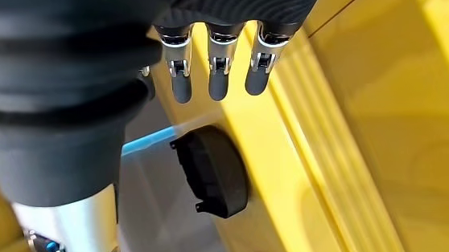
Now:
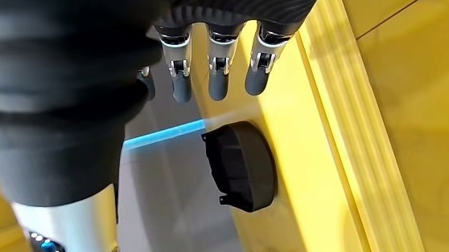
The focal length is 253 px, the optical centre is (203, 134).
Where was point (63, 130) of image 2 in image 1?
on the gripper
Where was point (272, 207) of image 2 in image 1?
[247, 210]
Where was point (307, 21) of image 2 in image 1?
hidden
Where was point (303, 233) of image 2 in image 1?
[281, 232]
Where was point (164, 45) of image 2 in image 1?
on the gripper
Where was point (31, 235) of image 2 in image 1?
on the gripper
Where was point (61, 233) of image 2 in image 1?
on the gripper
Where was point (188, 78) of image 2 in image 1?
on the gripper
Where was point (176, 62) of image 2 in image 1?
on the gripper
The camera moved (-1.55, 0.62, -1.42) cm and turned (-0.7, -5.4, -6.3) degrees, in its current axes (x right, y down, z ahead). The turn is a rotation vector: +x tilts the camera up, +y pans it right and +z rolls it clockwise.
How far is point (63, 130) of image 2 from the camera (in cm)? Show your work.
In image 1: it moves with the camera, so can't triangulate
Depth ~ 5.3 cm
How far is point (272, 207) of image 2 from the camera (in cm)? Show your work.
In image 1: (247, 210)
Lens distortion: small
Without the rotation = (247, 210) rotated by (0.7, 5.4, 6.3) degrees = (263, 214)
Shift in x = 263 - 272 = -9 px, too small to triangulate
Depth ~ 42.3 cm
